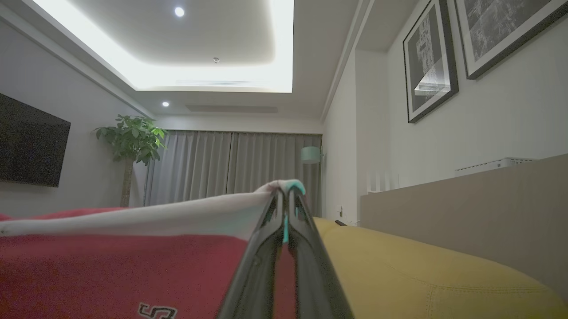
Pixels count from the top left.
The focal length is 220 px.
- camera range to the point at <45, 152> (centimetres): 203
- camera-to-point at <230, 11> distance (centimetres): 191
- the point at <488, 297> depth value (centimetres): 34
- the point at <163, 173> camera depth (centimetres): 373
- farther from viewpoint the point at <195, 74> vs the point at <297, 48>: point at <195, 74>
